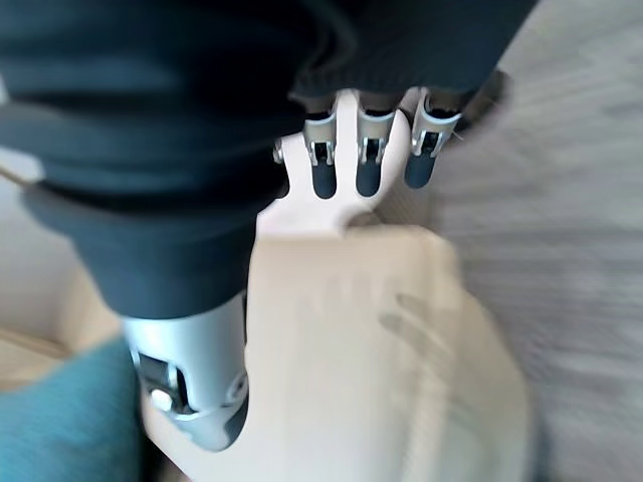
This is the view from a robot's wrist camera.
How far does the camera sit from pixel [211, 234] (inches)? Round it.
Approx. 2 inches.

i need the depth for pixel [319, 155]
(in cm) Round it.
Approx. 16 centimetres.

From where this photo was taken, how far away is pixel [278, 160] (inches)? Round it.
Approx. 3 inches.

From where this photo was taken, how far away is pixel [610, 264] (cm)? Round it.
Approx. 53 centimetres.

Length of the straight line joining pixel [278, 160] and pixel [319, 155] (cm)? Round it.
Approx. 10 centimetres.

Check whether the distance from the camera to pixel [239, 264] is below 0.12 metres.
Yep.

